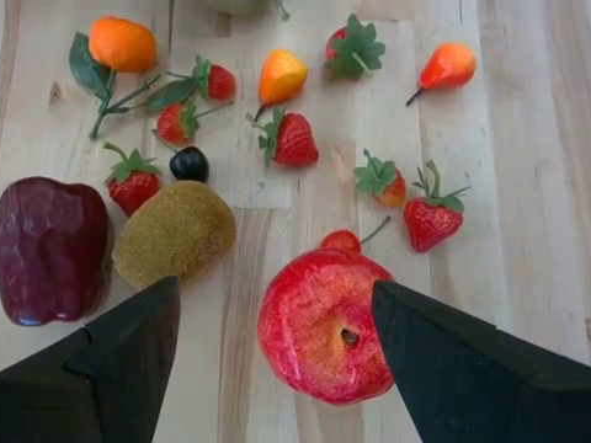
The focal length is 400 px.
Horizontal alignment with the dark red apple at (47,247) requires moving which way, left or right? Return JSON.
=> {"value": "left"}
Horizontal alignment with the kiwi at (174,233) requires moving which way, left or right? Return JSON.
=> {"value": "left"}
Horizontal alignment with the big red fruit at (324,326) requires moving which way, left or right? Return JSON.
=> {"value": "right"}
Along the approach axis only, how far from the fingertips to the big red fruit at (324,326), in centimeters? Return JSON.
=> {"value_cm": 6}
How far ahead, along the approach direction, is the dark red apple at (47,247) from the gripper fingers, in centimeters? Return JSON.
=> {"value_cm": 9}
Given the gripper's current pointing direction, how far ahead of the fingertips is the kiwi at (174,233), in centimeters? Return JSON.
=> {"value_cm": 10}
